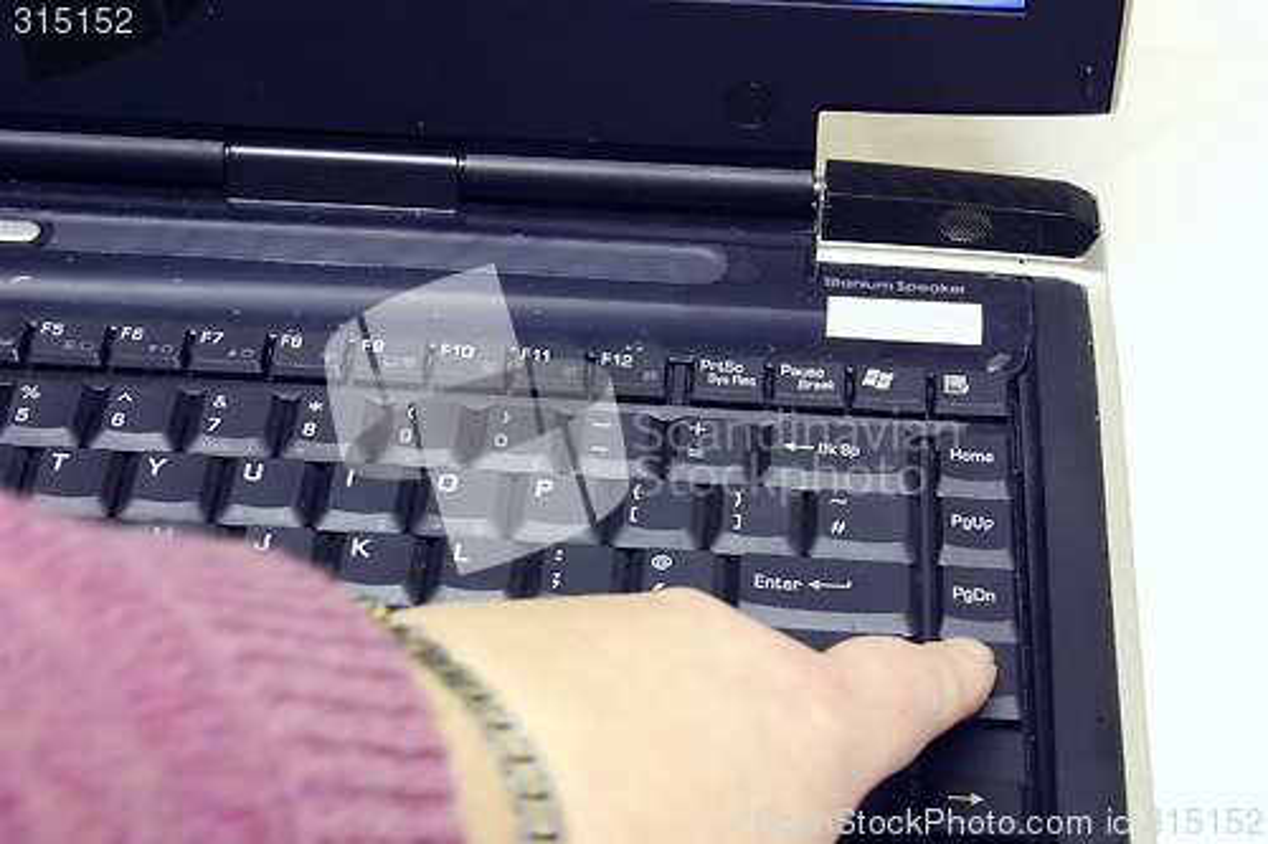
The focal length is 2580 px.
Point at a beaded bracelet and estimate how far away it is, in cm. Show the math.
Pixel: (498, 733)
Edges: (384, 607), (564, 842)
Apparent size = sqrt((564 - 384)^2 + (842 - 607)^2) = 296 px
Real size: about 5.0 cm
Distance from the camera = focal length * real size / apparent size = 2580 * 5.0 / 296 = 43.6 cm
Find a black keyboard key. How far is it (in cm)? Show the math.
Pixel: (828, 594)
Edges: (741, 586), (914, 604)
Apparent size = sqrt((914 - 741)^2 + (604 - 586)^2) = 174 px
Real size: about 3.5 cm
Distance from the camera = focal length * real size / apparent size = 2580 * 3.5 / 174 = 51.9 cm
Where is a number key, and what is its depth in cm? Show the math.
Pixel: (234, 424)
Edges: (186, 437), (280, 416)
Apparent size = sqrt((280 - 186)^2 + (437 - 416)^2) = 96 px
Real size: about 2.0 cm
Distance from the camera = focal length * real size / apparent size = 2580 * 2.0 / 96 = 53.8 cm
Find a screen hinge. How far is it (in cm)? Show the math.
Pixel: (341, 176)
Edges: (226, 171), (457, 183)
Apparent size = sqrt((457 - 226)^2 + (183 - 171)^2) = 231 px
Real size: about 5.3 cm
Distance from the camera = focal length * real size / apparent size = 2580 * 5.3 / 231 = 59.2 cm
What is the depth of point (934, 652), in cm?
50.5
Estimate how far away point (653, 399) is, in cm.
54.9
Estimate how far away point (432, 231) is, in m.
0.586
